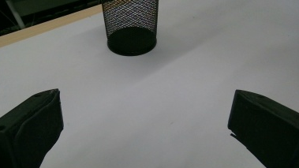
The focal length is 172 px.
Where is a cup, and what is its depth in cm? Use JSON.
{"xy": [130, 25], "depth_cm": 23.4}
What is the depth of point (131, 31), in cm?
24.1
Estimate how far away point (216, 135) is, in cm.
17.1
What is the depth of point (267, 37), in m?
0.288
